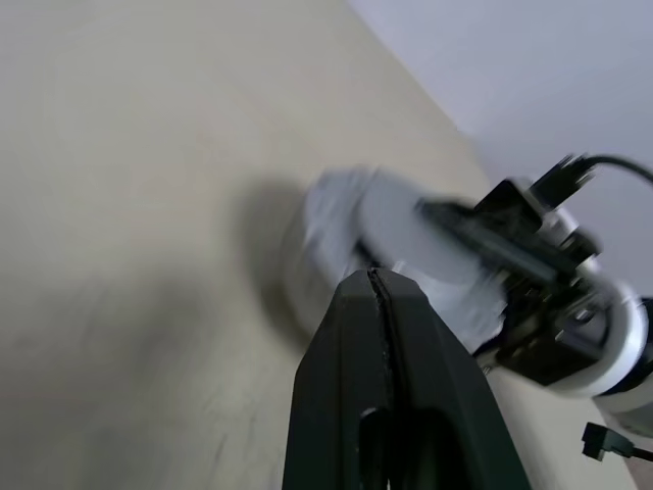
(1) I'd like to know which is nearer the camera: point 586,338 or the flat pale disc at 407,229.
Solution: the flat pale disc at 407,229
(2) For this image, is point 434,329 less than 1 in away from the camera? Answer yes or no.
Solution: no
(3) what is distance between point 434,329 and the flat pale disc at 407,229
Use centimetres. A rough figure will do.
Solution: 10 cm
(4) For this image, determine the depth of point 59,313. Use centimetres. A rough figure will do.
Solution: 12 cm
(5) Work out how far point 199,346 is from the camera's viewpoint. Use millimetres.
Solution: 148 mm
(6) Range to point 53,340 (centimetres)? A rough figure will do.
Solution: 12 cm
